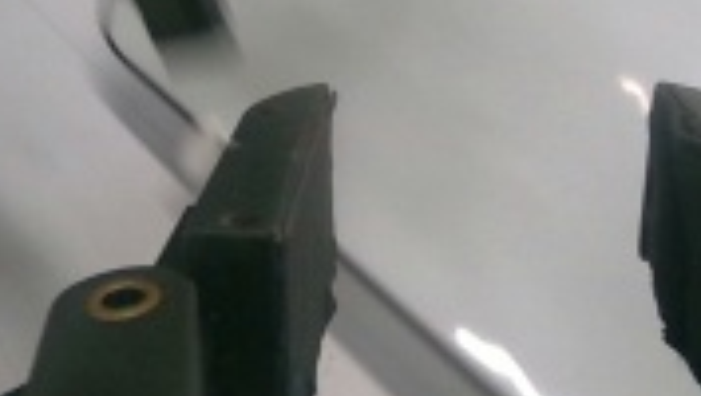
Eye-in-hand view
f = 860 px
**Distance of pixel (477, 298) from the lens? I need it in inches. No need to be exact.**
9 inches

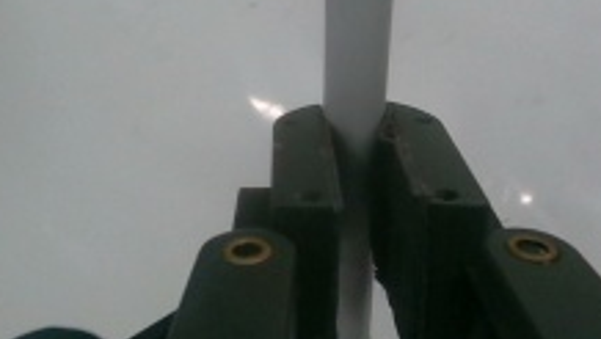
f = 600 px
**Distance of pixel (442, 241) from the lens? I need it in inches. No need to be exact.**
3 inches

